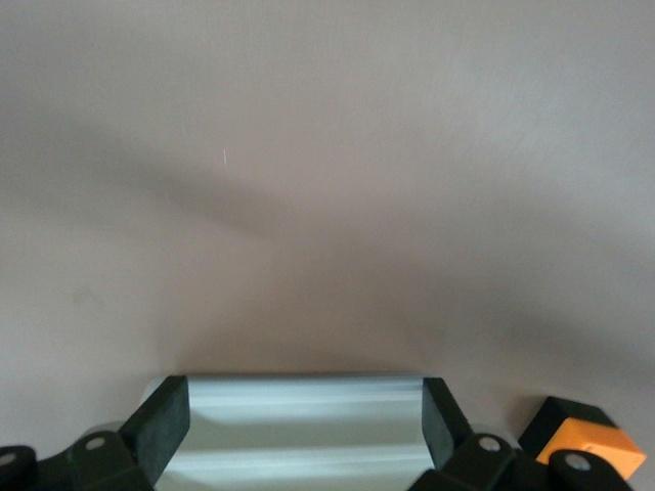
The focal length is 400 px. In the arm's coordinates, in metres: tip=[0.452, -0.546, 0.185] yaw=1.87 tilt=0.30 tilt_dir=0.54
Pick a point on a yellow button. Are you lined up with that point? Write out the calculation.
Yellow button: at (601, 440)
Spot straight below the gripper: (301, 240)
Offset right in the image ~ 0.287 m
Offset up in the image ~ -0.209 m
Image right, in the arm's axes = (cos(yaw), sin(yaw)) = (cos(1.87), sin(1.87)) = (-0.295, 0.956)
Image up, in the arm's axes = (-sin(yaw), cos(yaw)) = (-0.956, -0.295)
Move = offset right * image right + offset up * image up = 0.287 * (-0.295, 0.956) + (-0.209) * (-0.956, -0.295) = (0.115, 0.336) m
New position = tip + move = (0.452, -0.546) + (0.115, 0.336) = (0.567, -0.210) m
Distance to move = sqrt(0.115**2 + 0.336**2) = 0.355 m
Lined up (within 0.02 m)? 0.355 >= 0.02, so no
